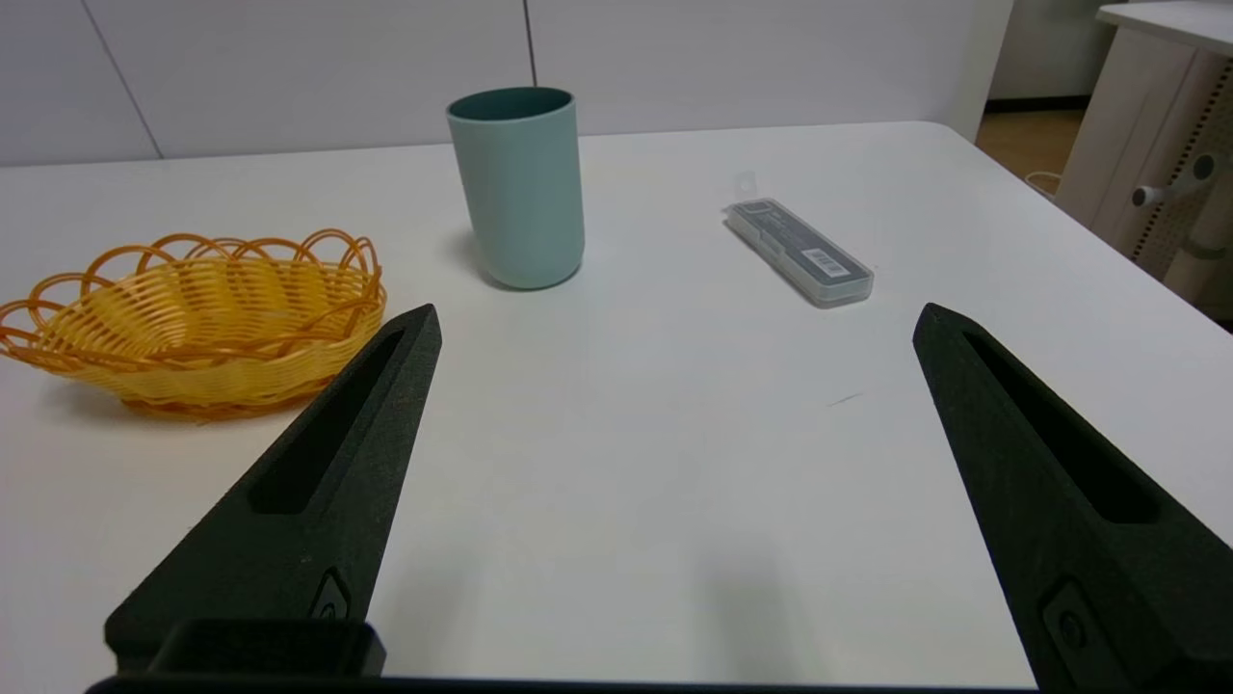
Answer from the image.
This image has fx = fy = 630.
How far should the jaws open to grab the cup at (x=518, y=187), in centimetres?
around 6.6 cm

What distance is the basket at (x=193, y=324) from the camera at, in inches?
around 13.8 in

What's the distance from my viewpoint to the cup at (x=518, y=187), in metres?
around 0.343 m

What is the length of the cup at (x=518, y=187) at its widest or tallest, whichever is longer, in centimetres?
around 12.2 cm

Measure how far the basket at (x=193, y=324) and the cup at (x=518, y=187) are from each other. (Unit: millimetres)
around 201 mm

